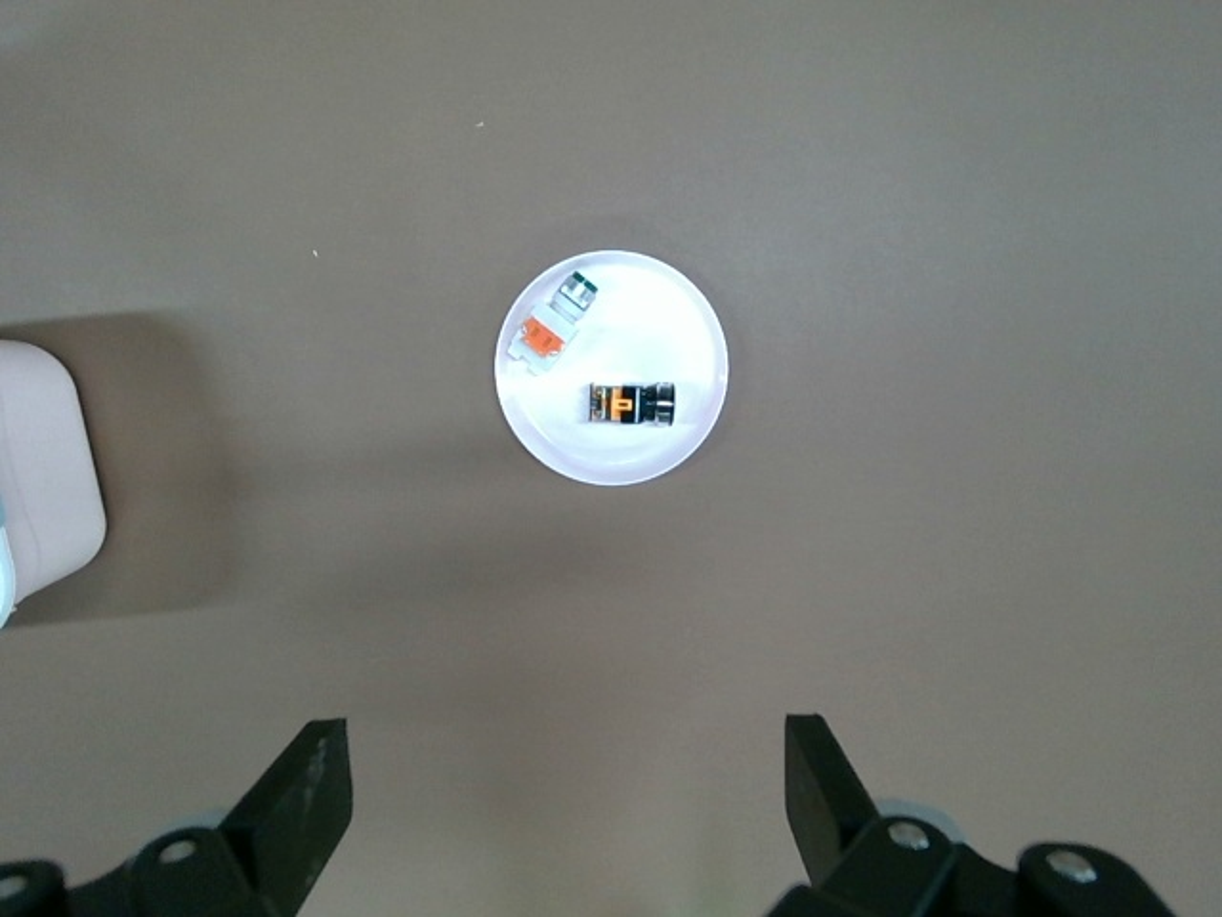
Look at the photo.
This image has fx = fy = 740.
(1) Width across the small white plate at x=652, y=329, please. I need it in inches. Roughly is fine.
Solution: around 7 inches
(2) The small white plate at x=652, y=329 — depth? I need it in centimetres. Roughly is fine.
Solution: around 59 centimetres
